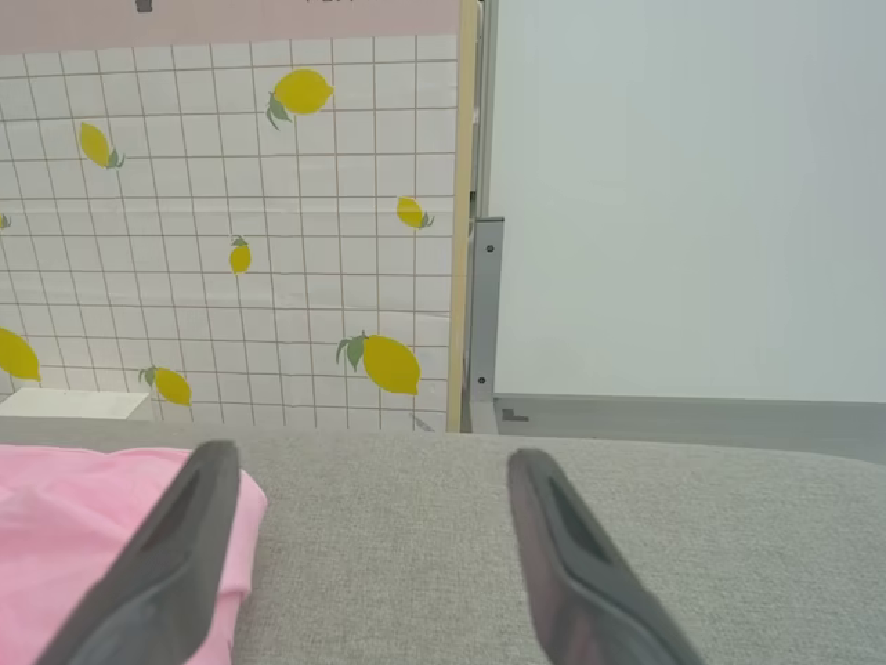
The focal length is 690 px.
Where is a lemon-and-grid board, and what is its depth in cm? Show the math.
Pixel: (122, 219)
Opposite edges: (35, 54), (35, 385)
Span in the image = 385 - 54 = 331 px
Actual span ~ 47.2 cm
Depth = focal length * actual span / span in the image = 690 * 47.2 / 331 = 98.4 cm
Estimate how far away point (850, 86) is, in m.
0.828
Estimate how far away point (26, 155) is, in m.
0.907
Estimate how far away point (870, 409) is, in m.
1.020
